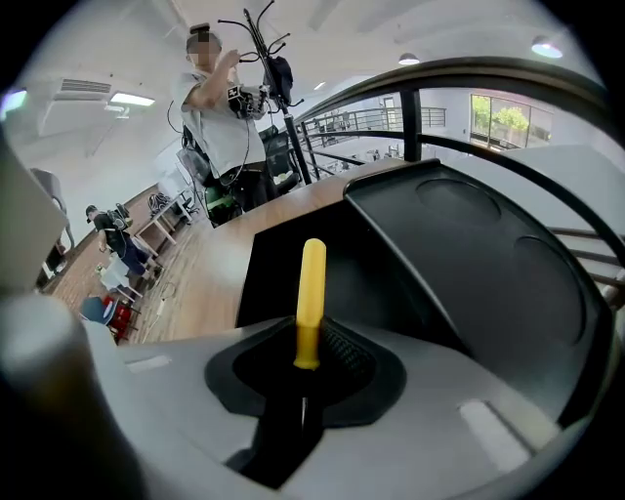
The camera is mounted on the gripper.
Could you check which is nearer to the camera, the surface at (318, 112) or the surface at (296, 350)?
Going with the surface at (296, 350).
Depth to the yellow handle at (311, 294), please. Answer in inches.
I'd estimate 4.0in.
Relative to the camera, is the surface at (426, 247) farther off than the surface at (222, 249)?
No
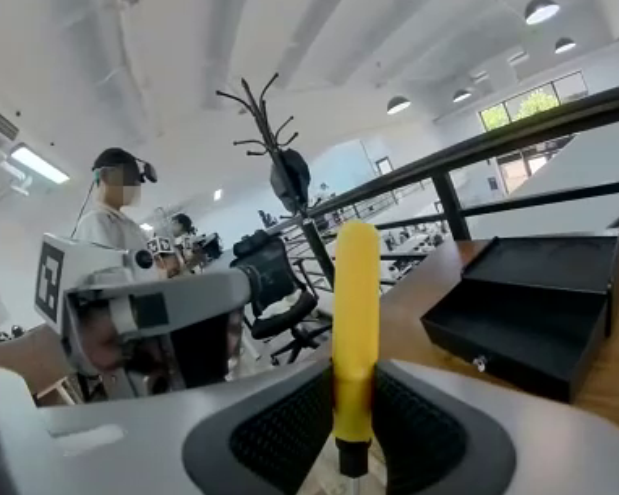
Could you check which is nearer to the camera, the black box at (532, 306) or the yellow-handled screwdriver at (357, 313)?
Going with the yellow-handled screwdriver.
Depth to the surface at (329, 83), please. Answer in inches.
I'd estimate 167.7in.
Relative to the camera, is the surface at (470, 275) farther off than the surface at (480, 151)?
No
